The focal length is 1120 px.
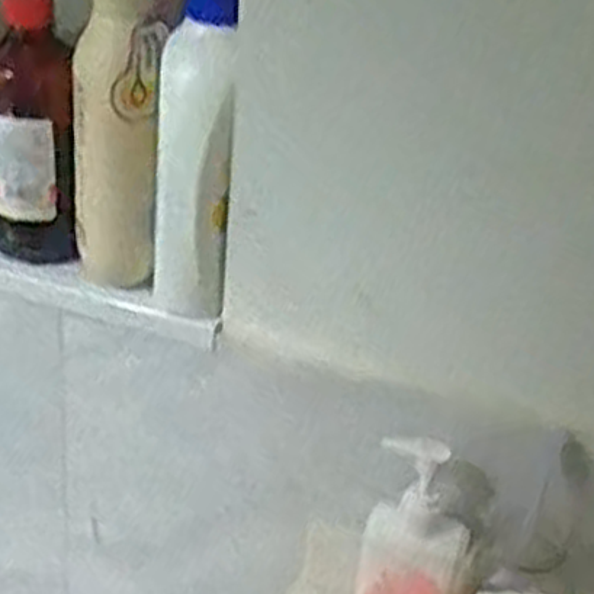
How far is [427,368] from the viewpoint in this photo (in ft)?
2.259

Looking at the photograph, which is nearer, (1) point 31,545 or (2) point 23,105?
(2) point 23,105

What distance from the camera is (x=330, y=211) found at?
0.656 meters

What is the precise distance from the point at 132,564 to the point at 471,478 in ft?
0.919

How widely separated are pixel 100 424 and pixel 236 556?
5.27 inches

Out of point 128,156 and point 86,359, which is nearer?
point 128,156

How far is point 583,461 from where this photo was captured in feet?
2.230

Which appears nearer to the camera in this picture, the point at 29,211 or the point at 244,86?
the point at 244,86

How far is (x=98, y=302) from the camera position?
754 millimetres

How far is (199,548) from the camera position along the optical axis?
81.8 centimetres

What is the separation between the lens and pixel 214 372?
74.2cm

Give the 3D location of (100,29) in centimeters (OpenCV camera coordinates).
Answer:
(-11.6, -15.9, 67.9)

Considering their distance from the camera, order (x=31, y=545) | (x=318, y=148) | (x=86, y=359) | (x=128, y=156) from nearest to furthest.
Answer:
1. (x=318, y=148)
2. (x=128, y=156)
3. (x=86, y=359)
4. (x=31, y=545)

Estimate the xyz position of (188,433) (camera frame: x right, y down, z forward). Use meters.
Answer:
(-0.074, 0.093, 0.777)

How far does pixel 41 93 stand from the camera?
2.387 ft

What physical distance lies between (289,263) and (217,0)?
0.162m

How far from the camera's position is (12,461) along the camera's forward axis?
84.6 cm

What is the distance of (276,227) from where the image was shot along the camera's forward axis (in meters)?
0.684

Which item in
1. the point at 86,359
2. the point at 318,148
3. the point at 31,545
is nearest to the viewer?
the point at 318,148

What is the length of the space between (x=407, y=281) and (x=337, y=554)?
0.699 feet

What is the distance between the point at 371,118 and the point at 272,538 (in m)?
0.331

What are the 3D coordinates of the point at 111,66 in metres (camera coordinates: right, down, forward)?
(-0.111, -0.139, 0.684)
